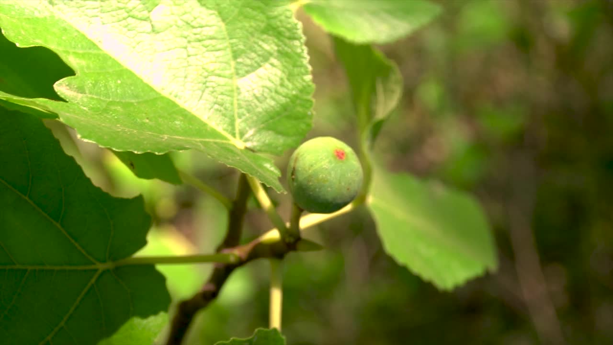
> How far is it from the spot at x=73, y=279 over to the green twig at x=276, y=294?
~61 mm
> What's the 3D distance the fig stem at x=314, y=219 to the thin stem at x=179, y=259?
~53 mm
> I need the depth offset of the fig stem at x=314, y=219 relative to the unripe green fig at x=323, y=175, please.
~50 mm
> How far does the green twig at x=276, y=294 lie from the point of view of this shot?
~258 mm
